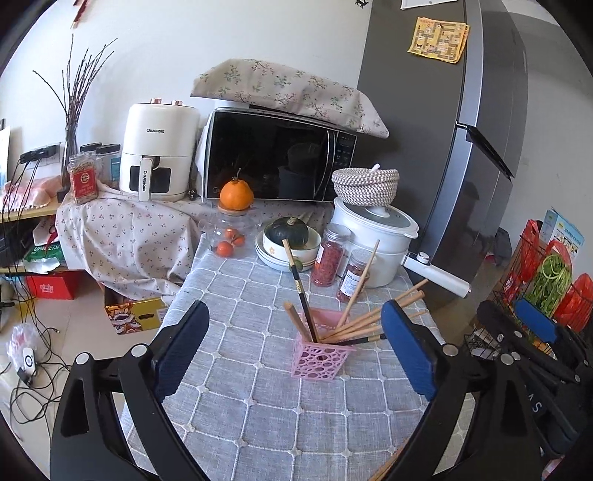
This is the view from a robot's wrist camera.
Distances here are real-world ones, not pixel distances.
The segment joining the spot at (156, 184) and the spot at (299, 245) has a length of 443 mm.
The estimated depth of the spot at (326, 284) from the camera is 550 mm.
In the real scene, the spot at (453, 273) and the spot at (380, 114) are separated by 750 mm, point to point.
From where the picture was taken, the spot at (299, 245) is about 563 mm away.
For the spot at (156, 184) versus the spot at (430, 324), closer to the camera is the spot at (430, 324).
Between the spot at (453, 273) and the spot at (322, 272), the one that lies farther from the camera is the spot at (453, 273).
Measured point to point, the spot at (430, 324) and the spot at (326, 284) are 290 mm apart.
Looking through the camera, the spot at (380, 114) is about 785 mm away.
